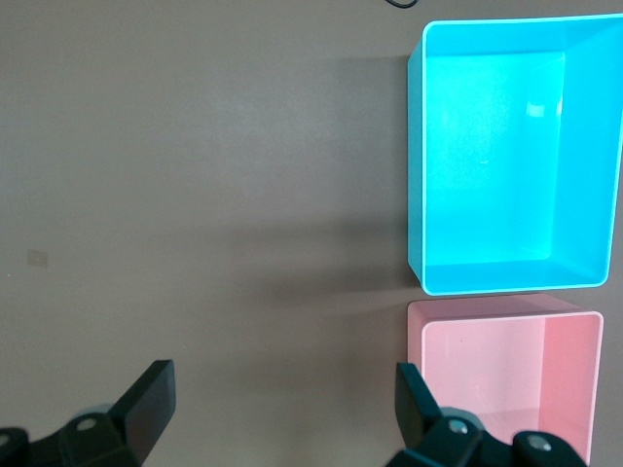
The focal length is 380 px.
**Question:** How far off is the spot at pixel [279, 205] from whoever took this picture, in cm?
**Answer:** 54.7

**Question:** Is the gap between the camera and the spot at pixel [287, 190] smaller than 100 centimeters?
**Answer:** Yep.

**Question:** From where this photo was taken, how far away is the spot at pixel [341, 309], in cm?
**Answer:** 57.7

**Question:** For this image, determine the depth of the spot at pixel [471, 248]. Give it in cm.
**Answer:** 56.9

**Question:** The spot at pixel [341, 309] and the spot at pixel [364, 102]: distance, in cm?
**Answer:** 30.6

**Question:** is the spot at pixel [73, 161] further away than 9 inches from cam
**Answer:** Yep.

